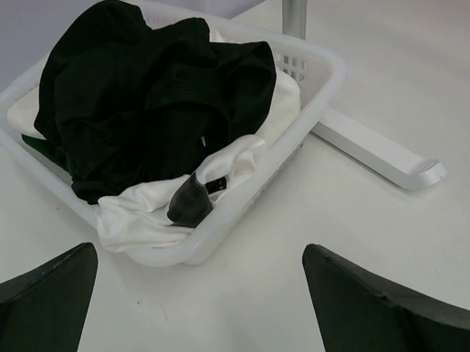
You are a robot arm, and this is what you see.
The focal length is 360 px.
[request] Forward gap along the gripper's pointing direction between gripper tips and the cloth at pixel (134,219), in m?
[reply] 0.077
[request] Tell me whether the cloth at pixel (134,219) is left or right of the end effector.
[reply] left
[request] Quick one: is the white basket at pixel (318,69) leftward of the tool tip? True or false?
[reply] false
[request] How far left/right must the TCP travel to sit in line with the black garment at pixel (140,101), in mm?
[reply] 54 left
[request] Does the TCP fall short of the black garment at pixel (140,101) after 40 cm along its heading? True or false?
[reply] false
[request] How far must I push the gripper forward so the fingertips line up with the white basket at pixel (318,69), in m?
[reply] 0.239
